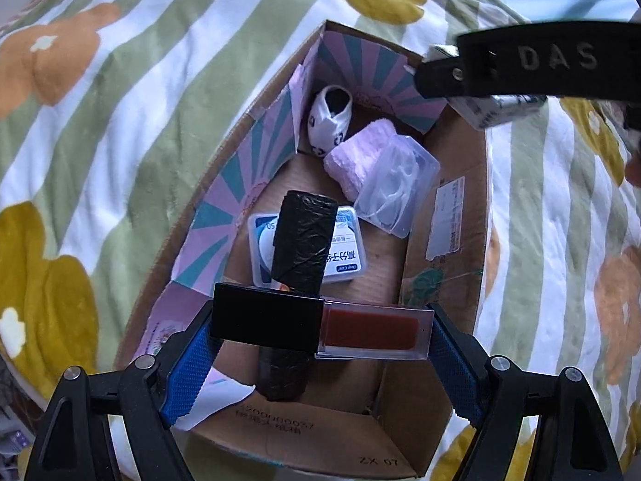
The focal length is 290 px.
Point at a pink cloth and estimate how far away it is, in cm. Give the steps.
Pixel: (361, 155)
Opposite edges: (341, 143), (374, 163)
Size in pixels = sqrt((374 - 341)**2 + (163 - 143)**2) = 39 px
Actual size ~ 3.7 cm
Depth = focal length * actual size / size in pixels = 290 * 3.7 / 39 = 27.5 cm
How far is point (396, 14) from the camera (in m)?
0.338
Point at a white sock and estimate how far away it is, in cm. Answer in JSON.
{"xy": [331, 121], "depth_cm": 26.0}
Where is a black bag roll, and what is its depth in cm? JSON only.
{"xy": [302, 239], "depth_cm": 20.0}
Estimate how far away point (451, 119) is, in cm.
26.0
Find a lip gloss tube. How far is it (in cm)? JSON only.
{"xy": [324, 329], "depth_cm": 9.3}
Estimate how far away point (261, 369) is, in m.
0.194
